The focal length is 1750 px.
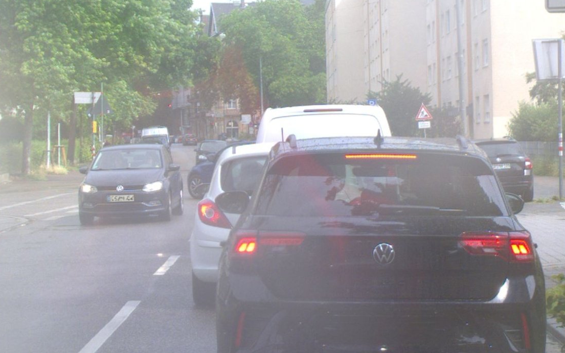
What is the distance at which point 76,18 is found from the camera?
65551 millimetres

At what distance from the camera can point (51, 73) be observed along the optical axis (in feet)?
212

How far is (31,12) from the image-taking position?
216 feet

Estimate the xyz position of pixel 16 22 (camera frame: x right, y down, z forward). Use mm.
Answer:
(-10034, -5780, 66093)

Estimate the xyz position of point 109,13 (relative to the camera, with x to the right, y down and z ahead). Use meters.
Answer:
(-6.60, -6.18, 66.87)

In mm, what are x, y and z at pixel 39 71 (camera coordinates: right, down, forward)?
(-8911, -3809, 64191)

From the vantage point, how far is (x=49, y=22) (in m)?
65.6

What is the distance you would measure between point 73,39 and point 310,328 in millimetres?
56931

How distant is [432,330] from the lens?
352 inches

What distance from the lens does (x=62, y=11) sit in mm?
66564

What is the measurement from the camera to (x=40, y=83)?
65270 millimetres

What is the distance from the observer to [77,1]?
6540cm

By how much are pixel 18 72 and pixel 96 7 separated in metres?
3.81

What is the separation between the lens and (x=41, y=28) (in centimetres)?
6512
